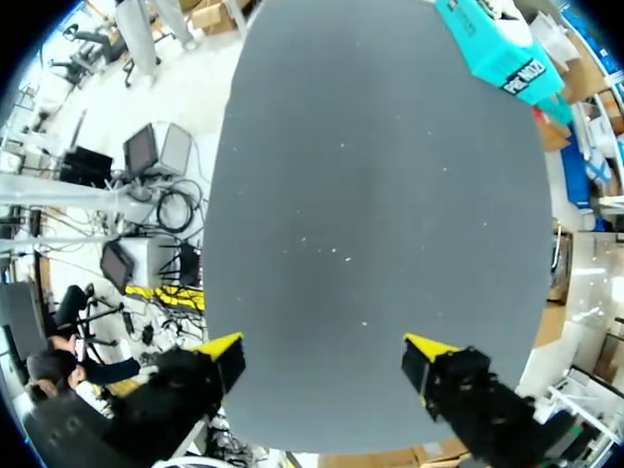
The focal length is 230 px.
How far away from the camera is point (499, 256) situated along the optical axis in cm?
28.7

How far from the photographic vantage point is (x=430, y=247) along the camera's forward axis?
0.969ft

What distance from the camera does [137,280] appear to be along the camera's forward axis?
780 mm

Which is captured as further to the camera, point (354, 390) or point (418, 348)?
point (354, 390)

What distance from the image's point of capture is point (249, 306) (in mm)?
307

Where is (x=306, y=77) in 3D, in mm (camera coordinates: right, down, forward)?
(-12, -268, 314)

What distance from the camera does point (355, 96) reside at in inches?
12.12

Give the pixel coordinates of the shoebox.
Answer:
(498, 40)

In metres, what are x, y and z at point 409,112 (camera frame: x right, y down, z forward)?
(0.156, -0.202, 0.302)

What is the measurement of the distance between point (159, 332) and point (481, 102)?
1800mm

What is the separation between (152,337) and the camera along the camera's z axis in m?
1.10

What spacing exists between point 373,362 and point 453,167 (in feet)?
1.10

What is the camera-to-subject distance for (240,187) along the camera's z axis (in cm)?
31.3

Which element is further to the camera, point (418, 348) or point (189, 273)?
point (189, 273)

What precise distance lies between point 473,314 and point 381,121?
35.0 cm

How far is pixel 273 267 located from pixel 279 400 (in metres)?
0.23

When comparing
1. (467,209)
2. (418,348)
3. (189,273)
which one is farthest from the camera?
(189,273)

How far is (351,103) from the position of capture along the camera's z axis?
308 millimetres
